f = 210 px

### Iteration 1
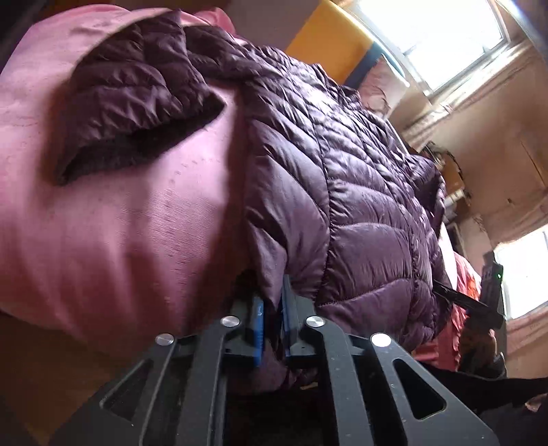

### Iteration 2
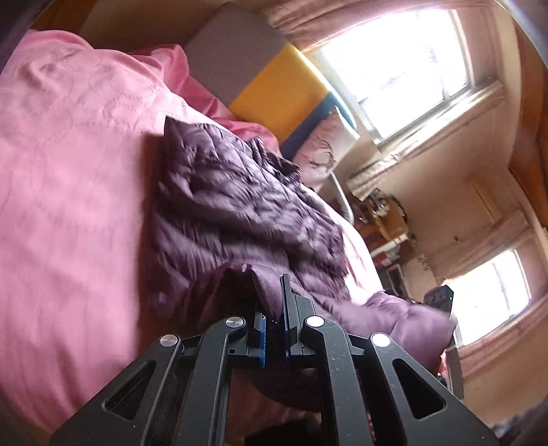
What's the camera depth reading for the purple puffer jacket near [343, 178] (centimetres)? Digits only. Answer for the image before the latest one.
17.8
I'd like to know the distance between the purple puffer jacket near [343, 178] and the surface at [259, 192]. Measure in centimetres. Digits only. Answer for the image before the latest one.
9.8
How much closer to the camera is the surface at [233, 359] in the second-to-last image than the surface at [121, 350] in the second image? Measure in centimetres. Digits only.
6.6
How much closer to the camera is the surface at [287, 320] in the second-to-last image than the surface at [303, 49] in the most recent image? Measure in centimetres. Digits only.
77.8
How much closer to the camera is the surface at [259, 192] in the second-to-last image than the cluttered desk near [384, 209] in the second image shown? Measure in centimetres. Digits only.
203.5
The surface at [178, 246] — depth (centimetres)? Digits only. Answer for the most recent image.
19.6
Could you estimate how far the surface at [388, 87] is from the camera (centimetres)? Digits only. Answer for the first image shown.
85.5
